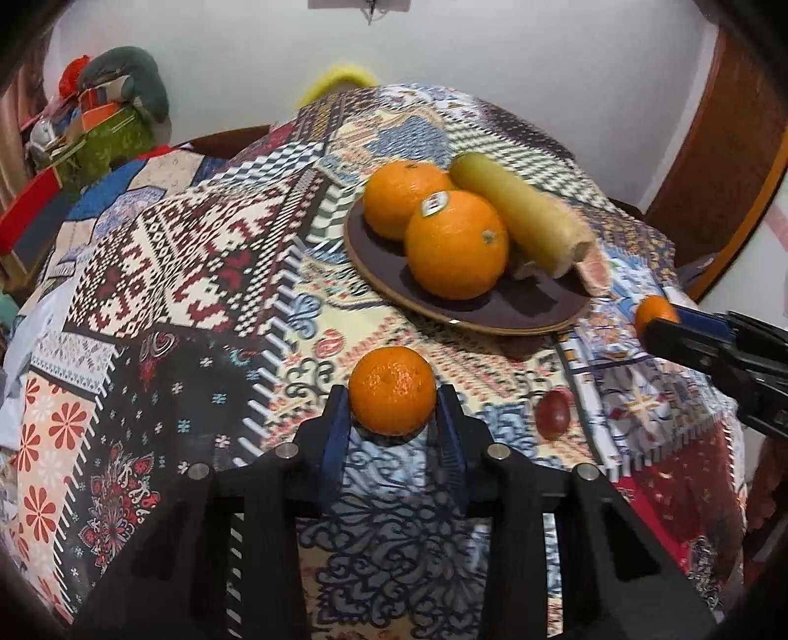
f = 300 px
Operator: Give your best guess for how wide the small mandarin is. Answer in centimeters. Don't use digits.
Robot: four centimetres
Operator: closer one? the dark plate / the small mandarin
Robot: the small mandarin
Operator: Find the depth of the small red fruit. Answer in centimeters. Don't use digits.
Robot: thirteen centimetres
